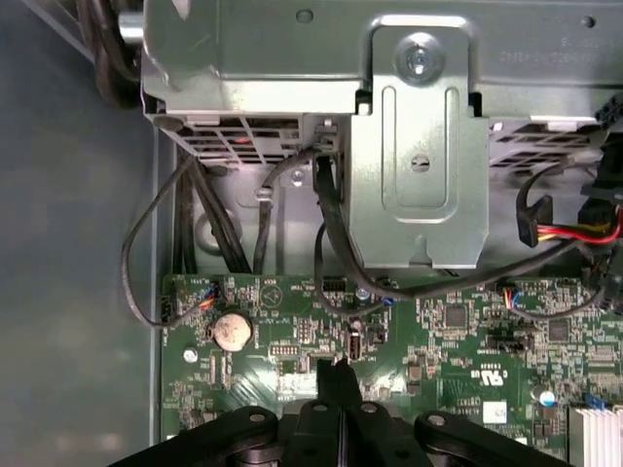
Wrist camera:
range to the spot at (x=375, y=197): 135 mm
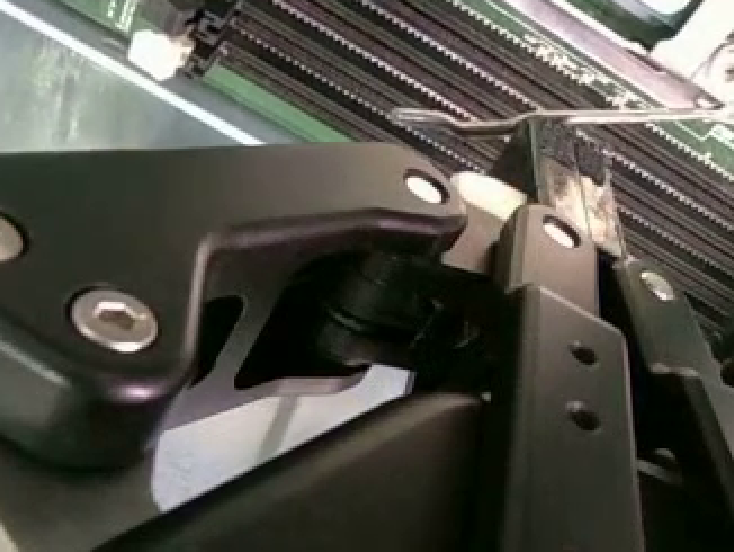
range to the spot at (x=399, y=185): 117 mm
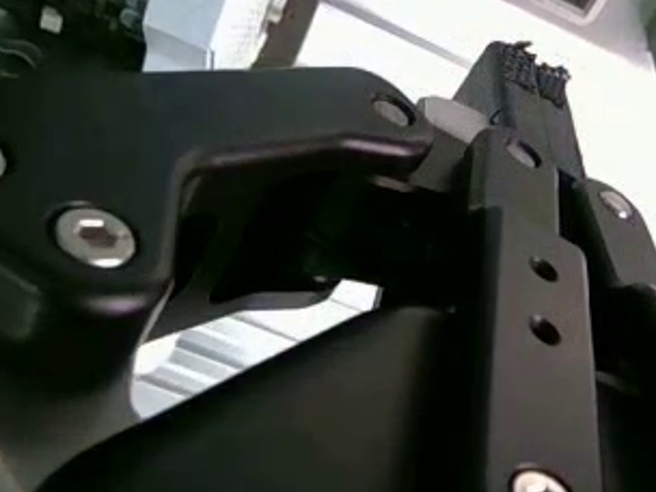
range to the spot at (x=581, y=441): 76 mm
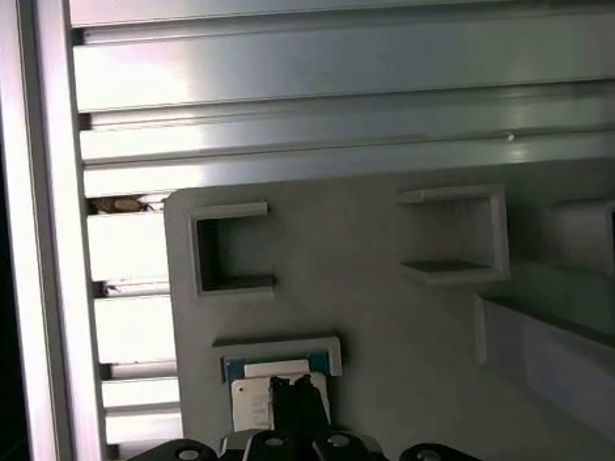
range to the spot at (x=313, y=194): 242 mm
